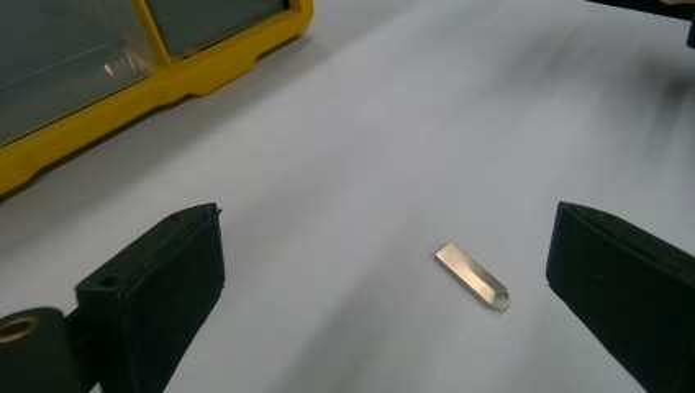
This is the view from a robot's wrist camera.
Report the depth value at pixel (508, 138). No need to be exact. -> 9 inches
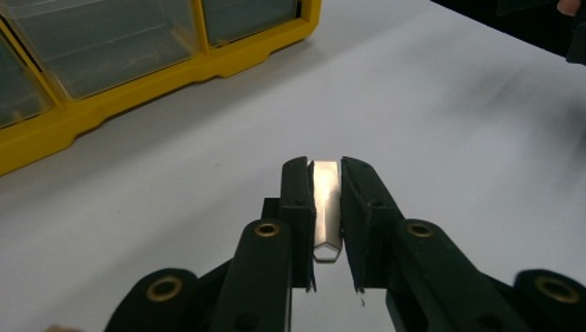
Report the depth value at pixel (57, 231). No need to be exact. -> 7 inches
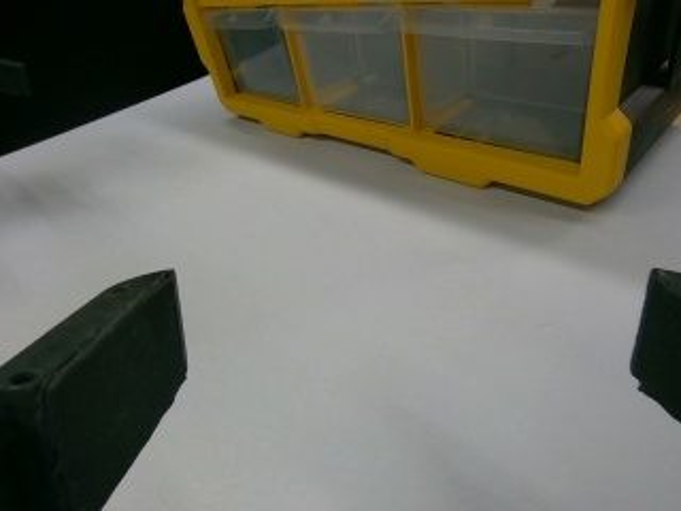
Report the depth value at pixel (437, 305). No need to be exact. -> 9 inches
